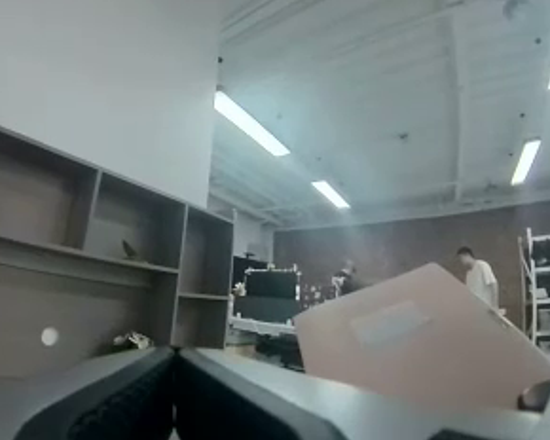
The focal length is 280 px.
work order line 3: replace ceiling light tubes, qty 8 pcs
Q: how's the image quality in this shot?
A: hazy and a bit blurry
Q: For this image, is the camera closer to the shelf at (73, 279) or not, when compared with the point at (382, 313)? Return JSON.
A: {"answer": false}
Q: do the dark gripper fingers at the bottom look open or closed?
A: they look closed, with the two fingers meeting in the middle.
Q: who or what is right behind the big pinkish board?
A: a person in a white top is standing behind the board.
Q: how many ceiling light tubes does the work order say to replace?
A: it says to replace 8 pcs.
